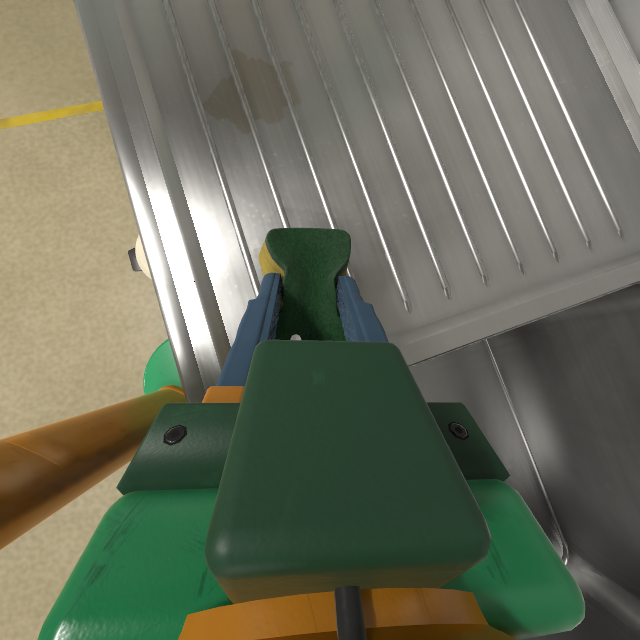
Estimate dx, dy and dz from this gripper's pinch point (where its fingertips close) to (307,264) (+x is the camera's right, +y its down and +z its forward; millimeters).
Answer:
(-1, -14, -5)

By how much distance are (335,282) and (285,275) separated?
0.03 meters

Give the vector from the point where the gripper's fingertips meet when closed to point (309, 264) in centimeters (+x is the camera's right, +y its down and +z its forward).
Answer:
(0.0, -1.4, -0.4)

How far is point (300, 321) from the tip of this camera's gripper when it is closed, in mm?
29

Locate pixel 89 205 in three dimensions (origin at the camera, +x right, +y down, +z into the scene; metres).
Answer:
(-1.044, -0.519, 1.092)

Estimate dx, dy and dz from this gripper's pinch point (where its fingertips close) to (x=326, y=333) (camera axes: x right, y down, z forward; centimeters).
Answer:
(1.1, 3.2, -1.2)

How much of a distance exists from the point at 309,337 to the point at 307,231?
74 mm

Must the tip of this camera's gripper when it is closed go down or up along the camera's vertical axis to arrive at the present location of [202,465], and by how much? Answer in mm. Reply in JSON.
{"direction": "down", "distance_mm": 54}

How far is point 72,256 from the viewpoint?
1.06 metres

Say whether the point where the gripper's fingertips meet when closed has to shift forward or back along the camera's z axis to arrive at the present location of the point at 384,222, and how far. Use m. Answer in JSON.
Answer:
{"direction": "forward", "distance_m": 0.080}

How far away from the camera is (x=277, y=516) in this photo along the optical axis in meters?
0.03

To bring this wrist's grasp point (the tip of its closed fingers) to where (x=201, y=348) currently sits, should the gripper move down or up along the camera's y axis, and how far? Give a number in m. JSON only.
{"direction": "down", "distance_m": 0.049}

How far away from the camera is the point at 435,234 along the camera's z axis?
0.823ft

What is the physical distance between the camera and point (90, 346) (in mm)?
1025

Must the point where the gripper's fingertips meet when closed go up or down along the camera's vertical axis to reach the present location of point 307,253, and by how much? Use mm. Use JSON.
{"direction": "up", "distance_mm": 21}

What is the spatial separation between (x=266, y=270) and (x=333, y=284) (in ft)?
0.16

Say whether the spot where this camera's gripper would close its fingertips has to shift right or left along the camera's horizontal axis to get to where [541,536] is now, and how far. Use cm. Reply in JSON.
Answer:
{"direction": "right", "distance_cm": 4.7}

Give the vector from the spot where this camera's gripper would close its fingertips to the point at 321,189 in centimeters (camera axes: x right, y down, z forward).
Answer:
(0.9, -10.7, 7.5)

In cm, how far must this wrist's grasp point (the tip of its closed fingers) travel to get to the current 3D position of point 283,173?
14.8

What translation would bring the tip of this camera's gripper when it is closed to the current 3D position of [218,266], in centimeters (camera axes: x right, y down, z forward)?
(-8.8, -2.6, 5.9)
